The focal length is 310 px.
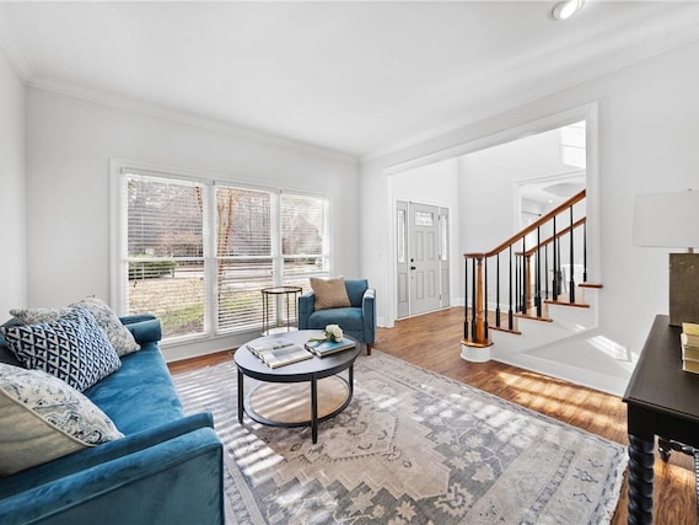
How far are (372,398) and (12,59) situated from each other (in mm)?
3676

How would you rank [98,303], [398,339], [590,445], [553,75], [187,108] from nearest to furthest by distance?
[590,445], [98,303], [553,75], [187,108], [398,339]

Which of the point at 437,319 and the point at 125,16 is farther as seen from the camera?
the point at 437,319

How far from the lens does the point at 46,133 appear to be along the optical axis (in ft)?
8.95

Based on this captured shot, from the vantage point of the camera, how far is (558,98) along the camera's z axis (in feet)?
8.87

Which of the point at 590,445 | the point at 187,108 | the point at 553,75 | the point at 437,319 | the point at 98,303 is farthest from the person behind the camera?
the point at 437,319

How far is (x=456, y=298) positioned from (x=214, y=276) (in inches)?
186

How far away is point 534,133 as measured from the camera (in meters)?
2.93

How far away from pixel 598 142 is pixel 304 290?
3.61 m

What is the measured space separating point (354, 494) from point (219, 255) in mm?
2930

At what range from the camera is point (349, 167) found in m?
4.87

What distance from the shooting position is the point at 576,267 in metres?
5.56

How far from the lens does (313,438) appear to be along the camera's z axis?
1.84 m

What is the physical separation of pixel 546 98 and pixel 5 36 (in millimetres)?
4182

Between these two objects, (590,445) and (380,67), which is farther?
(380,67)

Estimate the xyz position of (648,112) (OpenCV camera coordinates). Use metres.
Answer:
(2.25, -1.13, 2.22)

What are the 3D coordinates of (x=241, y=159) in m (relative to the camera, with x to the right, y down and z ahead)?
(-1.31, -1.27, 3.80)

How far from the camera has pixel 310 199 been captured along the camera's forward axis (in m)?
4.42

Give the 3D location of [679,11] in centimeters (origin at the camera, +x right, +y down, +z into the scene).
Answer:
(215, -162, 191)

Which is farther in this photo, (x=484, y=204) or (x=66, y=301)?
(x=484, y=204)

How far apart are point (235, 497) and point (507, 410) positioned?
1.83m

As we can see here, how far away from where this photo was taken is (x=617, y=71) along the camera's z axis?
2.35 meters

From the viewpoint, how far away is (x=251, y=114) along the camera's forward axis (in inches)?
133
